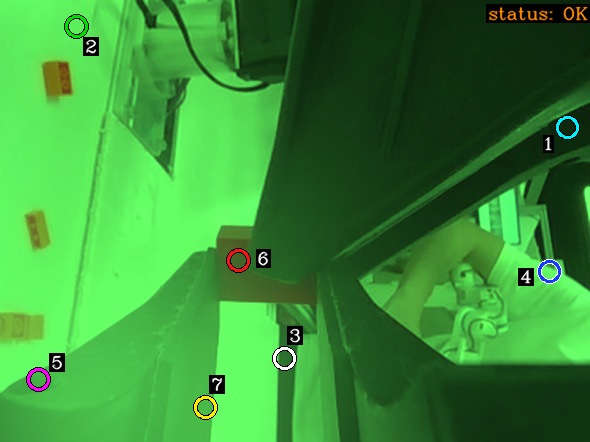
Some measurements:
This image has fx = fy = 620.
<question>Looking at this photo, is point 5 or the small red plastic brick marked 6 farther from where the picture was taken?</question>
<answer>small red plastic brick marked 6</answer>
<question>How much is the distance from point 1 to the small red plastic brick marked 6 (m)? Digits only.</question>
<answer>0.090</answer>
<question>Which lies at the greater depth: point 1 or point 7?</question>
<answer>point 1</answer>
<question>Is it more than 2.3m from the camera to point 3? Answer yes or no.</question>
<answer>No.</answer>
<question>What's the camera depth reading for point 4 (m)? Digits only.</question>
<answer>1.255</answer>
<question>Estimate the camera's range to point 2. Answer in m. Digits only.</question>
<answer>0.453</answer>
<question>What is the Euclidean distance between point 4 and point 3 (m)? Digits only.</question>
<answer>0.583</answer>
